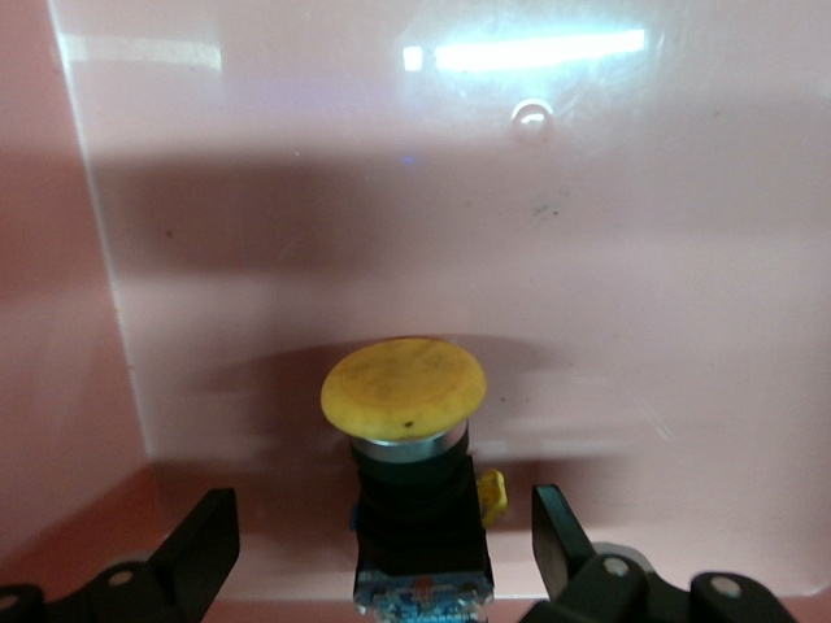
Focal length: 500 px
1. from the fingertips, is the button seen at 405,448 under 3 in away
yep
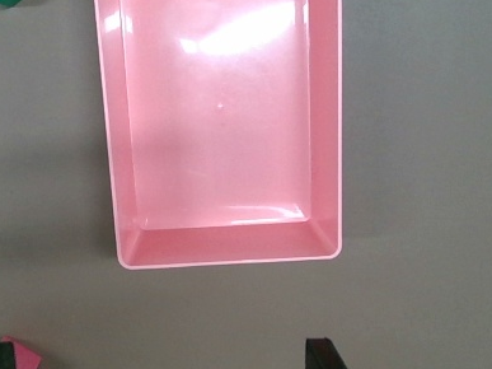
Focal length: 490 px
2. from the fingertips, is the pink bin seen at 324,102 under 30 in away
yep
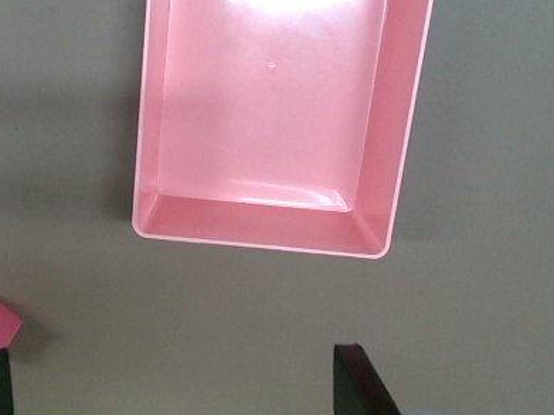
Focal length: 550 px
3. from the fingertips, is the pink tray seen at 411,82 under 35 in away
yep
